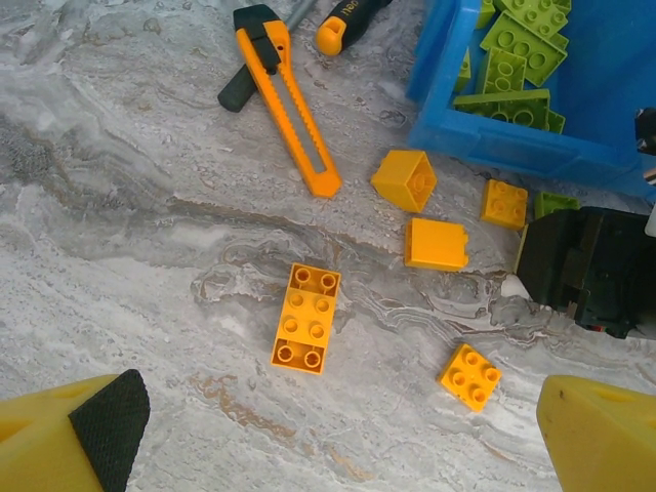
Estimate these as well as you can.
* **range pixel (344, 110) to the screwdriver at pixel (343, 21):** 6.7 cm
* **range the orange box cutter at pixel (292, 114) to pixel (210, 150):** 6.5 cm
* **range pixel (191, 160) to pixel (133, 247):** 7.2 cm
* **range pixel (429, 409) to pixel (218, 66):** 29.4 cm
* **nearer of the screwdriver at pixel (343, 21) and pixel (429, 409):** pixel (429, 409)
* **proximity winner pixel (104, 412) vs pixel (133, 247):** pixel (104, 412)
